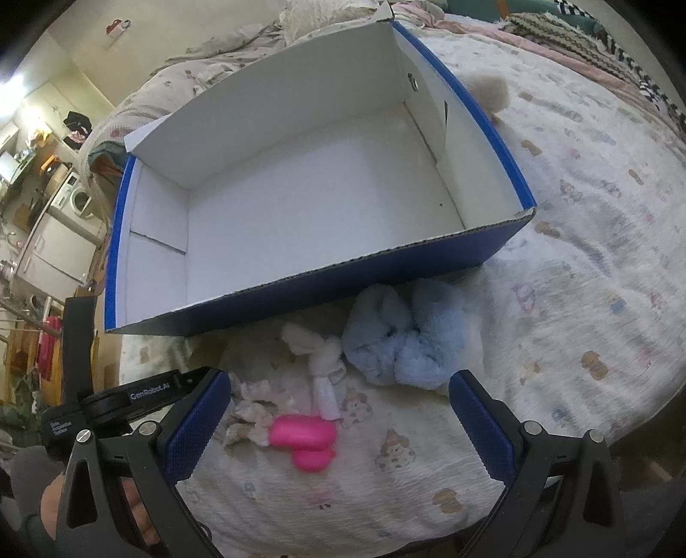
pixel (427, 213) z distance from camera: 22.7 centimeters
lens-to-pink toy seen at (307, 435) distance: 16.0 centimeters
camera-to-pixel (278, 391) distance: 21.4 centimeters
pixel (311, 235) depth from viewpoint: 25.5 centimeters
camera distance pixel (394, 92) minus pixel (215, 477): 4.2 centimeters
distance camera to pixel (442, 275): 20.7 centimeters
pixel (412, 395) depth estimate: 18.1 centimeters
